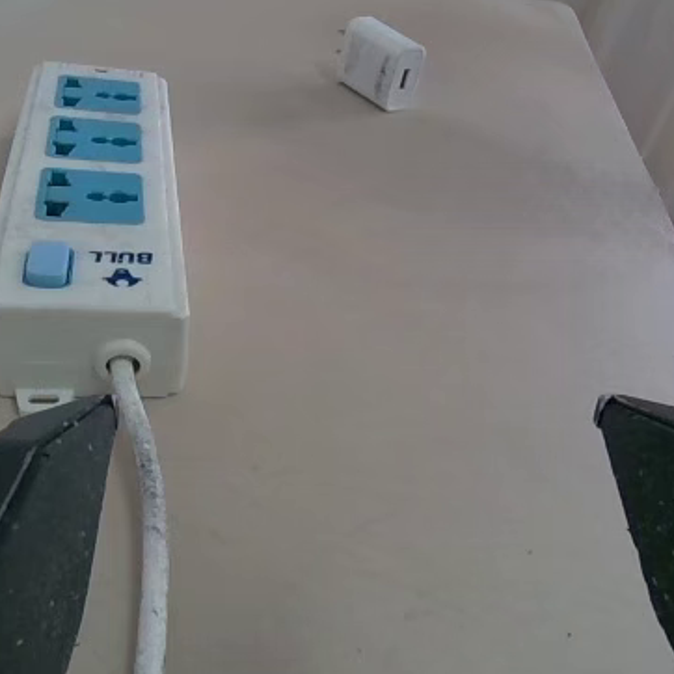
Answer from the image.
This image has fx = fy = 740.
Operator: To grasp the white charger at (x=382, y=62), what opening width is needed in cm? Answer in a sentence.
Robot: I'd estimate 4.7 cm.
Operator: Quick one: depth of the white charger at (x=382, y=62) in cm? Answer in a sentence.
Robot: It's 38.5 cm away.
